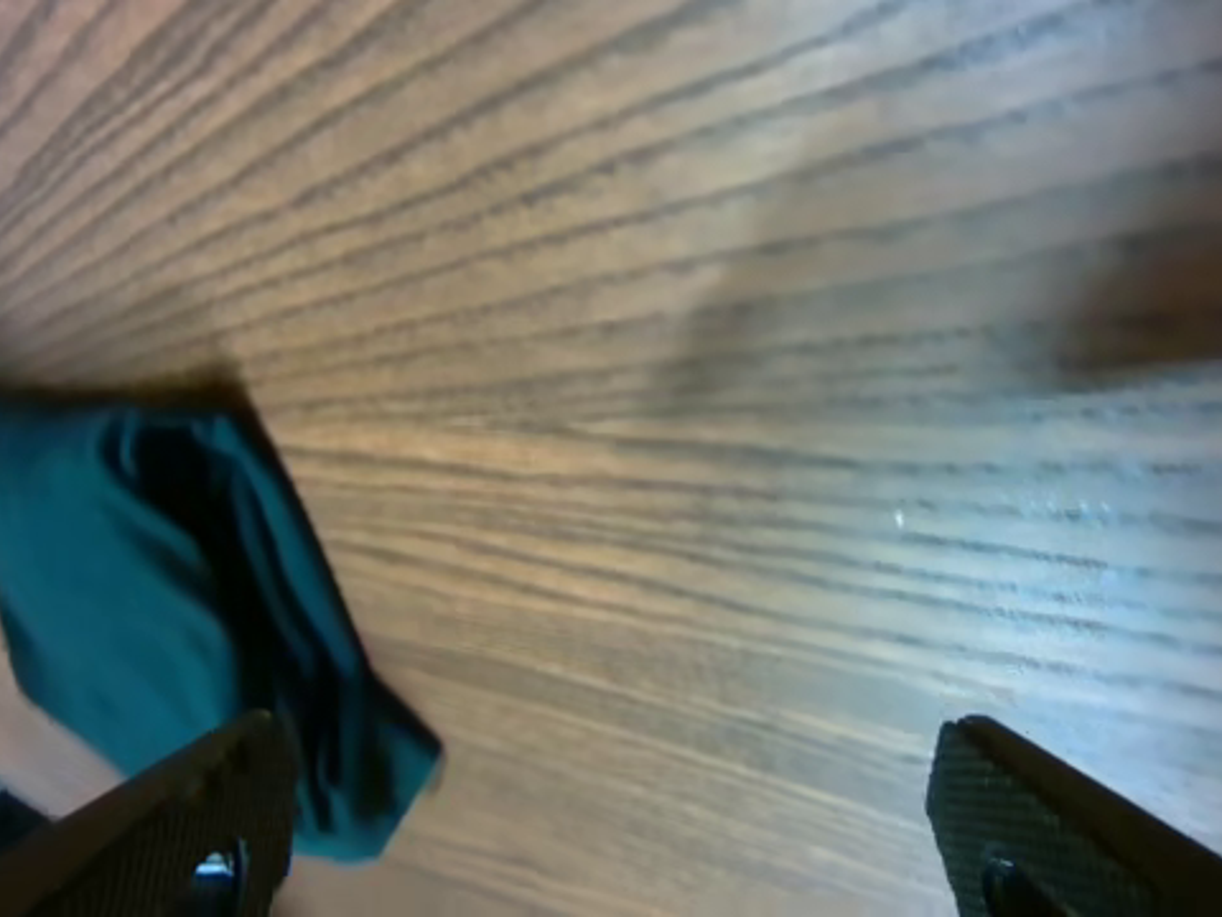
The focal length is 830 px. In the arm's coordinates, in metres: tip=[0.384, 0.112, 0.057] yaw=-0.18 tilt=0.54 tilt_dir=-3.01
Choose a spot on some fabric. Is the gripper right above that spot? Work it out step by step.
Fabric: pixel (118, 508)
Where the gripper would land: (803, 475)
Offset right in the picture ≈ -0.179 m
Offset up in the picture ≈ -0.056 m
Picture right, in the arm's axes = (cos(yaw), sin(yaw)) = (cos(-0.18), sin(-0.18)) = (0.984, -0.179)
Picture up, in the arm's axes = (-sin(yaw), cos(yaw)) = (0.179, 0.984)
Move = offset right × picture right + offset up × picture up = -0.179 × (0.984, -0.179) + (-0.056) × (0.179, 0.984) = (-0.186, -0.023) m
New position = tip + move = (0.384, 0.112) + (-0.186, -0.023) = (0.198, 0.089) m
Length of the move = √((-0.186)² + (-0.023)²) = 0.187 m
Lined up (within 0.02 m)? 0.187 ≥ 0.02, so no
